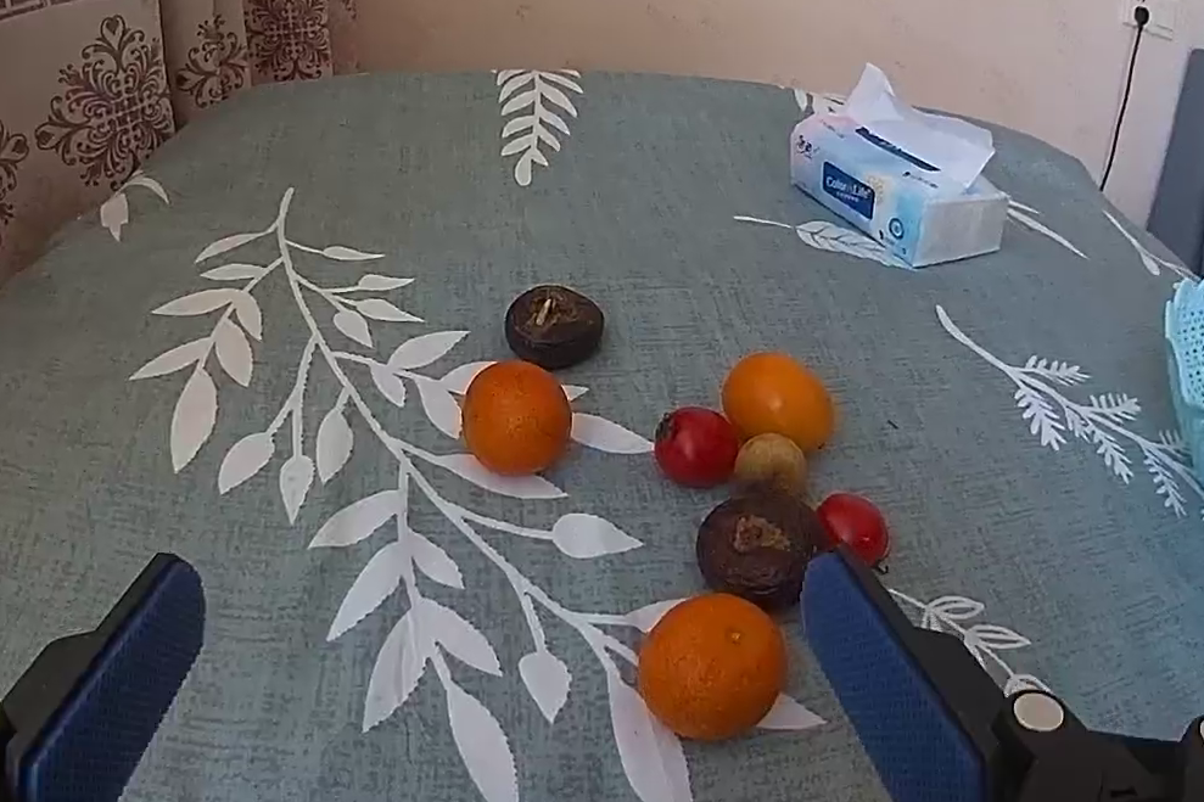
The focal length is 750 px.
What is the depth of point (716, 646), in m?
0.169
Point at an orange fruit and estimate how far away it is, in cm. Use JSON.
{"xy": [716, 652], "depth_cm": 16.7}
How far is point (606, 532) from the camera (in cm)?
23.7
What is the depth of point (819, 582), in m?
0.102
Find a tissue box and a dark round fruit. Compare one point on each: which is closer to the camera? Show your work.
Tissue box: at (885, 190), depth ≈ 38.4 cm
Dark round fruit: at (554, 327), depth ≈ 30.2 cm
Compare the depths: 30.2 < 38.4
Closer: dark round fruit
